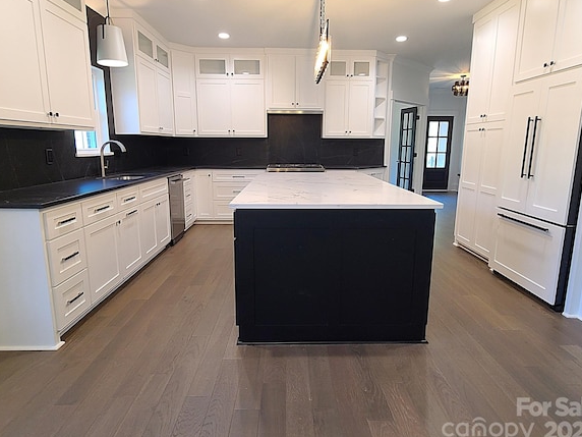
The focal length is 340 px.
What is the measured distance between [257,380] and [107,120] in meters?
3.47

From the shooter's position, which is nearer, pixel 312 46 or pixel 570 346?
pixel 570 346

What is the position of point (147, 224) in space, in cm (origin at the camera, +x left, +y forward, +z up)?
(148, 351, -6)

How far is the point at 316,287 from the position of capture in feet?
7.04

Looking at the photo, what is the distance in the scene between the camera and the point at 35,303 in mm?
2071

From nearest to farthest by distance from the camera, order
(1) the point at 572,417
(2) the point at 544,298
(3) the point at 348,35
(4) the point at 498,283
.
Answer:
(1) the point at 572,417, (2) the point at 544,298, (4) the point at 498,283, (3) the point at 348,35

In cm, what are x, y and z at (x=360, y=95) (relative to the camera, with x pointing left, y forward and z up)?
(-111, 531, 196)

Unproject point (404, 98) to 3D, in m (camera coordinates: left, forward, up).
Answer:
(-1.98, 5.83, 2.10)

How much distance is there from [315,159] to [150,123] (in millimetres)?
2713

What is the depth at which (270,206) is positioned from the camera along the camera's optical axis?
197 centimetres

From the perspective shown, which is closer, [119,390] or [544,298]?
[119,390]

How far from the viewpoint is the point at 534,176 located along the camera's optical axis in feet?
9.04

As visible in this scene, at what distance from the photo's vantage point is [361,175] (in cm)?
369

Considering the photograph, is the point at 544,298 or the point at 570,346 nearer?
the point at 570,346

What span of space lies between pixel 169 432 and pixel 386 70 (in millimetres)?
5602

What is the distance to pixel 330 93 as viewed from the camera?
5.30 m

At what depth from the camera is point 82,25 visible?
2.83 meters

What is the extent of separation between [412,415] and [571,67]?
2.63m

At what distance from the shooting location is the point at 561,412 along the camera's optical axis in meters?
1.63

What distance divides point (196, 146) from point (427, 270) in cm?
465

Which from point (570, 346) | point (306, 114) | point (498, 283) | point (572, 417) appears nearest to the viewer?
point (572, 417)

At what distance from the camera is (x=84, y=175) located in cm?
338

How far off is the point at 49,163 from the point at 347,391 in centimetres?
293
